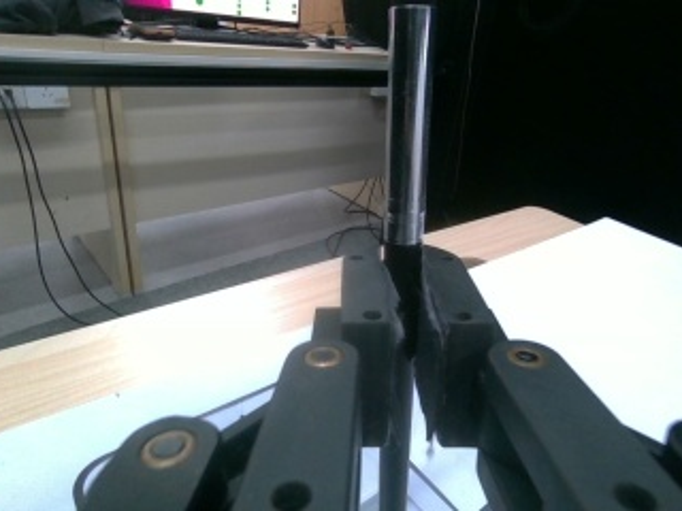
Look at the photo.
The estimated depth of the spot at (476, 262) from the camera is 49.6cm.
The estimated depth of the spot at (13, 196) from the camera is 111.8cm.
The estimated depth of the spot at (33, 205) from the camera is 115.5cm.
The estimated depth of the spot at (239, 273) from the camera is 163.7cm.
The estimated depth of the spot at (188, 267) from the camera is 162.3cm.
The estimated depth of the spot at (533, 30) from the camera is 135.0cm.
